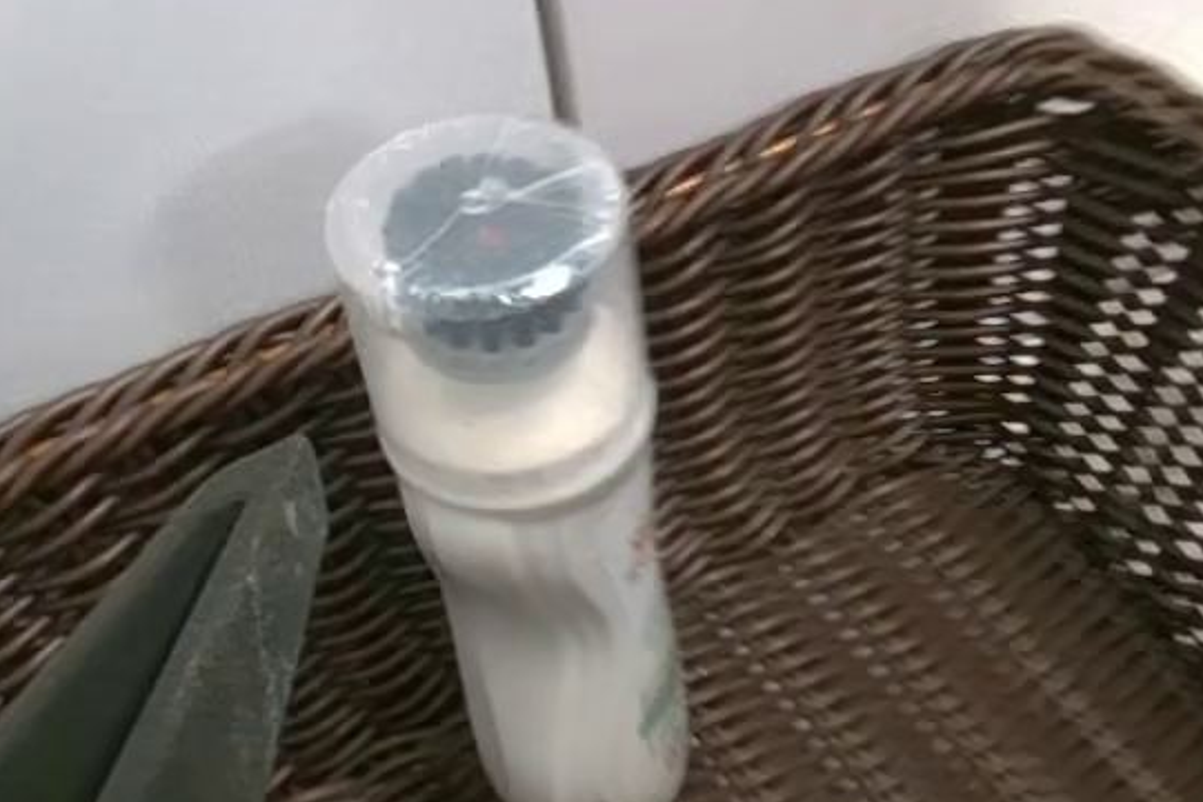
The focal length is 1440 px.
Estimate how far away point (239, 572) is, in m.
0.104
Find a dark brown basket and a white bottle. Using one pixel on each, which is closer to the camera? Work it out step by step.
Dark brown basket: at (1081, 394), depth ≈ 32.2 cm
White bottle: at (532, 527), depth ≈ 21.2 cm
Compare the depths: 21.2 < 32.2
Closer to the camera: white bottle
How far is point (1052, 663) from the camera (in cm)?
32.3
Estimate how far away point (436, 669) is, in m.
0.318
